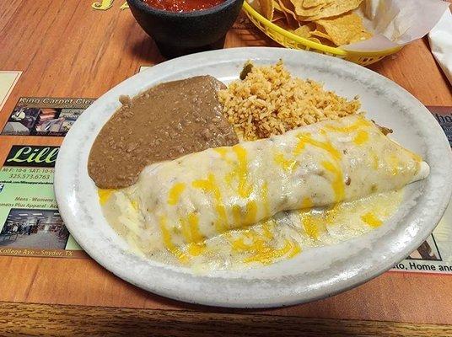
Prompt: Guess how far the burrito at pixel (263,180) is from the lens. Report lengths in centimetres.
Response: 47.1

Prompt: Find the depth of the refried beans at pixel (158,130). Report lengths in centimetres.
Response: 53.1

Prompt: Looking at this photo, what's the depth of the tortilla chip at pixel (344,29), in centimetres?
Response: 60.7

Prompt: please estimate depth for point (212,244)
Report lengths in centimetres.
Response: 46.7

